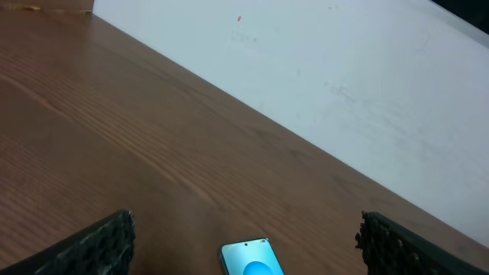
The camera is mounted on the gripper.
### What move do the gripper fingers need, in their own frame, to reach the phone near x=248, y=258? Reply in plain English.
3 millimeters right, 166 millimeters down and 115 millimeters forward to reach the phone near x=248, y=258.

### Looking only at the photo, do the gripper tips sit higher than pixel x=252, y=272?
Yes.

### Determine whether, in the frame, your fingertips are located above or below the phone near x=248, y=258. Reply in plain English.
In the frame, the fingertips are above the phone near x=248, y=258.

